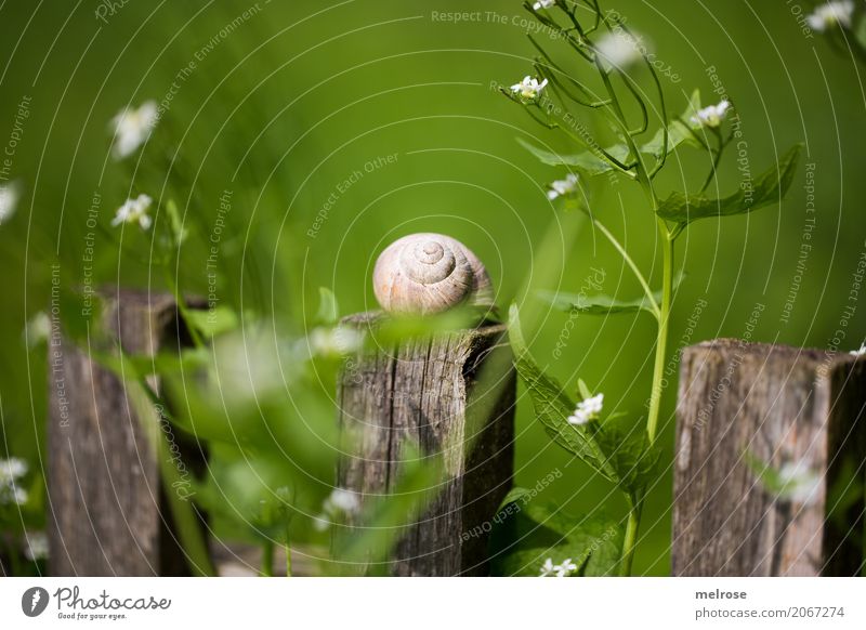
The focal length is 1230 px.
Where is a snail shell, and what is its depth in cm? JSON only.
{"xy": [430, 276], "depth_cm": 37.4}
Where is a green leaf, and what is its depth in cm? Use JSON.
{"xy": [554, 405], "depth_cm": 36.6}
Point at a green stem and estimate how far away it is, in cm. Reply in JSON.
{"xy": [655, 397], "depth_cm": 37.0}
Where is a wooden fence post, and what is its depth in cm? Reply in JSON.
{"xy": [110, 453], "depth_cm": 42.9}
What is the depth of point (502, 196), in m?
0.485
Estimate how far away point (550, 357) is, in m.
0.442
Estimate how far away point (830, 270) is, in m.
0.477
